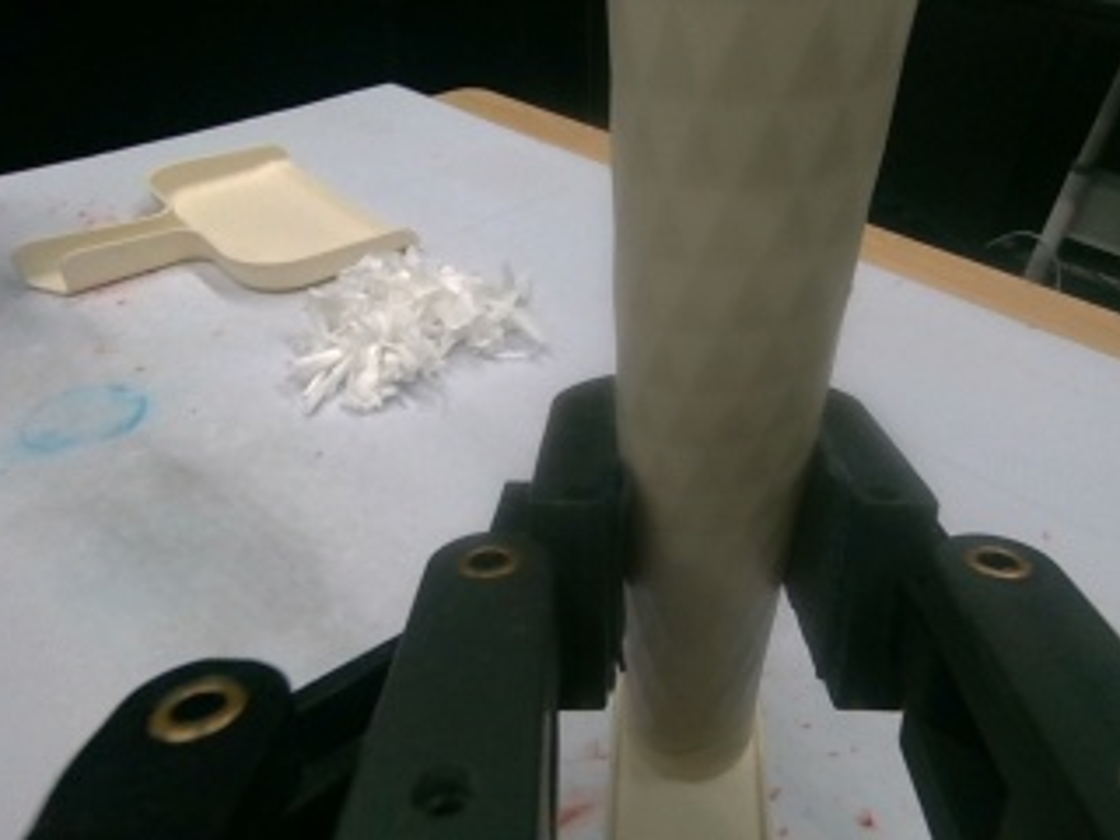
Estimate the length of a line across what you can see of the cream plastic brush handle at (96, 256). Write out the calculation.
Physical span ~ 9.3 cm
Endpoints: (25, 274), (195, 232)
Span in pixels = sqrt((195 - 25)**2 + (274 - 232)**2) = 175 px
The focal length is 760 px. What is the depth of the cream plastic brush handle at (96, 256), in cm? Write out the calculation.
Depth = focal length * physical span / span in pixels = 760 * 9.3 / 175 = 40.4 cm
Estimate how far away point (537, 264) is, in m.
0.46
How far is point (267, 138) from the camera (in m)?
0.59
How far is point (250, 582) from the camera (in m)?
0.27
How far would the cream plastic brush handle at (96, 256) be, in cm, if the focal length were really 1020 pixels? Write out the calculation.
Depth = focal length * physical span / span in pixels = 1020 * 9.3 / 175 = 54.2 cm
